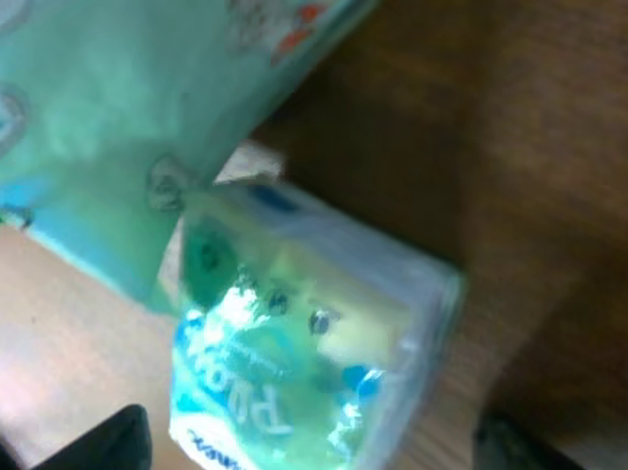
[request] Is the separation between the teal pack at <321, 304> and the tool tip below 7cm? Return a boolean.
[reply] true
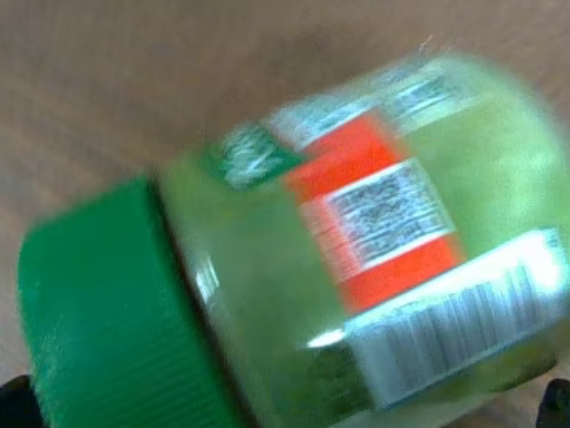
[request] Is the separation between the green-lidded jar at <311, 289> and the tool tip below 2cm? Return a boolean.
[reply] false
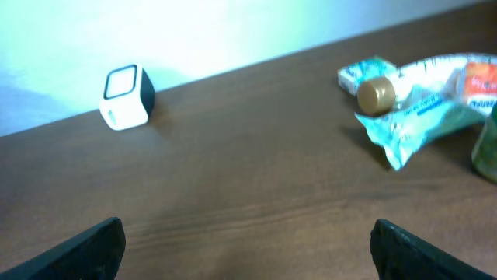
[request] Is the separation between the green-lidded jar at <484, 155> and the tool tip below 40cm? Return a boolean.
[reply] true
